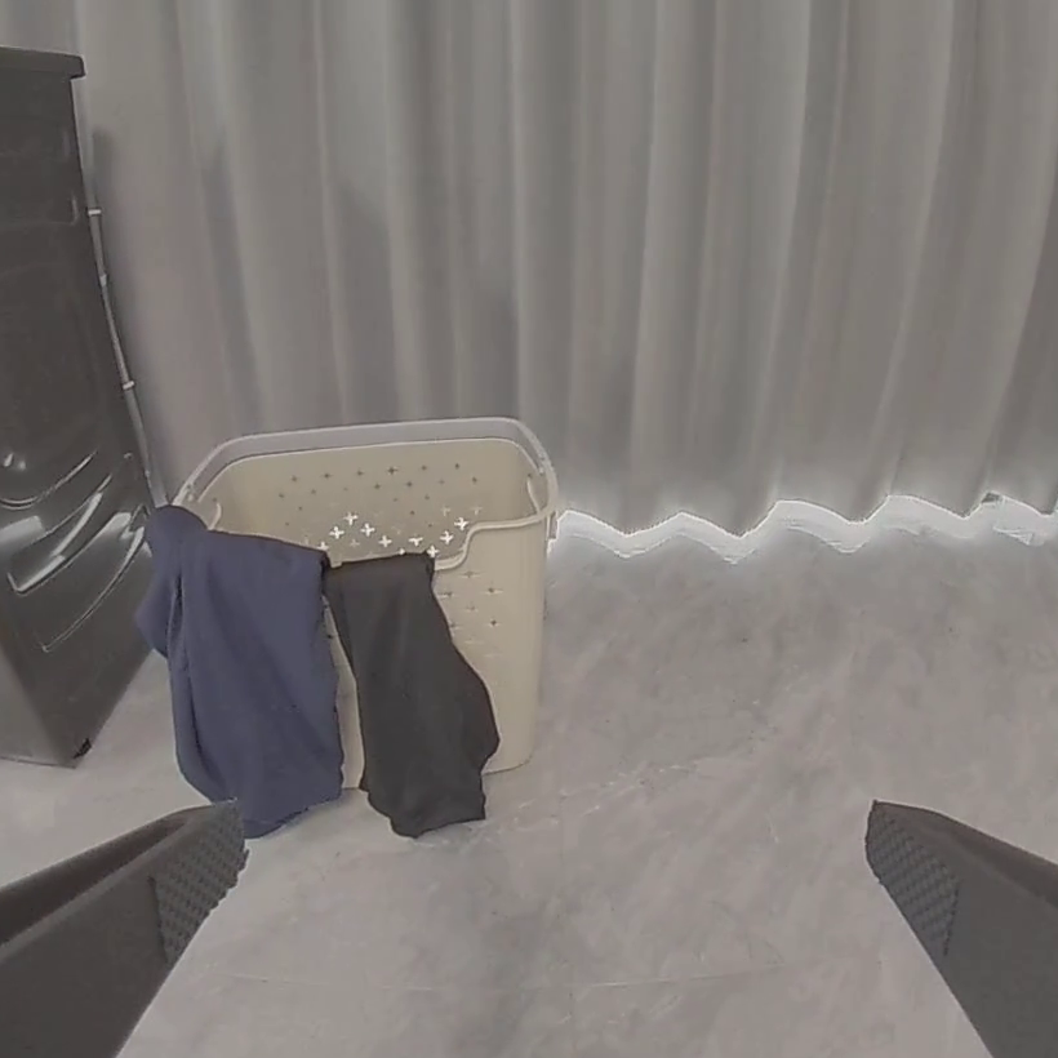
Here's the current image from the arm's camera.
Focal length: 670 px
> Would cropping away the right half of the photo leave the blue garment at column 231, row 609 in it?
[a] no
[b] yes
[b]
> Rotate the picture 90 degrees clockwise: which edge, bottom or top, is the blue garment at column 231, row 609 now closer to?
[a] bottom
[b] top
[b]
